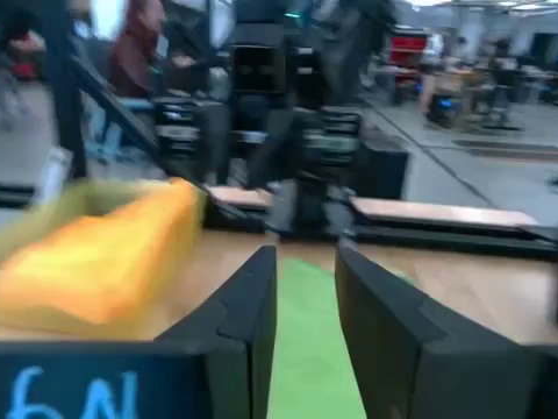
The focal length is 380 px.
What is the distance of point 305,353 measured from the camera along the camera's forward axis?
360mm

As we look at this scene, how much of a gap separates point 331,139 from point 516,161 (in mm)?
4529

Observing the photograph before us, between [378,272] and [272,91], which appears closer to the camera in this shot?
[378,272]

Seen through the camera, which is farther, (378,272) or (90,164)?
(90,164)

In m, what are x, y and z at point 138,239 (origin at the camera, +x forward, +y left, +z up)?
(0.416, 0.157, -0.033)

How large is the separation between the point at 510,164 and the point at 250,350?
463.8 centimetres

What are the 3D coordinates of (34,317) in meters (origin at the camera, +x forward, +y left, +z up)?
(0.343, 0.230, -0.101)

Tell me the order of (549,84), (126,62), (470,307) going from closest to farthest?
(470,307) → (126,62) → (549,84)

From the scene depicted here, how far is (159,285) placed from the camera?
40.8 cm

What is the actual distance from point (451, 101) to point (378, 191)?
3.275 metres

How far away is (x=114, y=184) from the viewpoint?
55.0 centimetres

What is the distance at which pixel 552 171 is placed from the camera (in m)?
3.784

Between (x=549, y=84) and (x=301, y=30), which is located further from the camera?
(x=549, y=84)

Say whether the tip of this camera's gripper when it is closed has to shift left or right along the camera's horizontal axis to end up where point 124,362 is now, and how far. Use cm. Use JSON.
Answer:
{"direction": "left", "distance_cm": 2.0}

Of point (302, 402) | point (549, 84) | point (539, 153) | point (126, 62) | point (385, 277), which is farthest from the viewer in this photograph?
point (549, 84)

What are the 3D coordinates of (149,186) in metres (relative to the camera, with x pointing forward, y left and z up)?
(0.545, 0.190, 0.033)

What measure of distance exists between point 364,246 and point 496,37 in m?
5.275

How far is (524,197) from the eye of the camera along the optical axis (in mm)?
3097

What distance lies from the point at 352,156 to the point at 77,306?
28.6 cm

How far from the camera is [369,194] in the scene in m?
2.331

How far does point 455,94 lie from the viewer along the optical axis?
486.1 cm

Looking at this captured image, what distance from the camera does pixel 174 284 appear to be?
449 millimetres

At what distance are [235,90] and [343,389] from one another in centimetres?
27.4

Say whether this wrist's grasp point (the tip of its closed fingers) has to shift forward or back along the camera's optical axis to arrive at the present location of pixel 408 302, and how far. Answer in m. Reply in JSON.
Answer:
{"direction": "back", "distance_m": 0.035}

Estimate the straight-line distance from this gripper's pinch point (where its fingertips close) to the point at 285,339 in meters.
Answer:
0.287

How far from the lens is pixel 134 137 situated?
0.539 m

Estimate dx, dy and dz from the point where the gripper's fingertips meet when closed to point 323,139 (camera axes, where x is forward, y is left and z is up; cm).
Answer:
(22.8, -3.3, 8.1)
